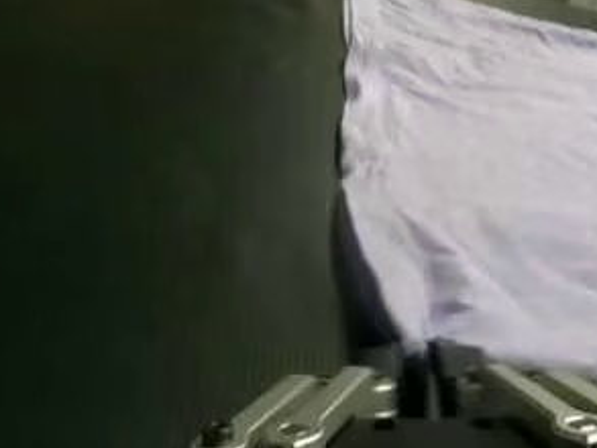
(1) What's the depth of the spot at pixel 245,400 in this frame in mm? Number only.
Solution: 214
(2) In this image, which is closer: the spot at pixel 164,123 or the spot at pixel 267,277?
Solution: spot at pixel 267,277
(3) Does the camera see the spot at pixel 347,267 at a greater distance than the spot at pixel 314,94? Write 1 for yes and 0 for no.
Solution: 0
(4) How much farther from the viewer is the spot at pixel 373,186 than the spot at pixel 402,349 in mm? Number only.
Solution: 57
